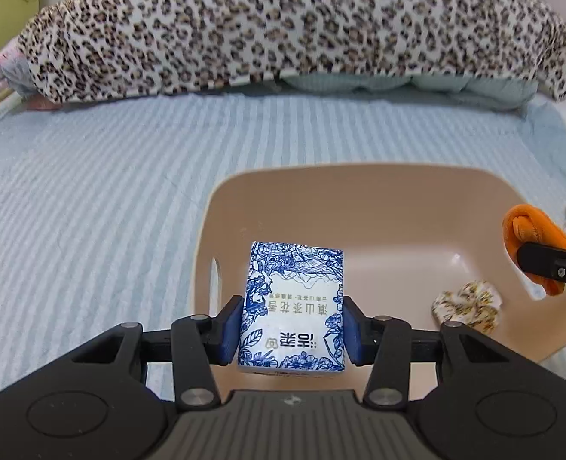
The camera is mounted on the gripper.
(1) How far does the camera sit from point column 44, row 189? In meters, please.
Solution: 0.397m.
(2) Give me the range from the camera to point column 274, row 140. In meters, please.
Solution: 0.496m.
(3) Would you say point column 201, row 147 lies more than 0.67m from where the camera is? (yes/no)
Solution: No.
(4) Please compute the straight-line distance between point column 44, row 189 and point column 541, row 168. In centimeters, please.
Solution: 90.1cm.
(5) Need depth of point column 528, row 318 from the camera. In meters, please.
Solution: 0.232m.
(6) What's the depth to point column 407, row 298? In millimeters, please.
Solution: 304mm.
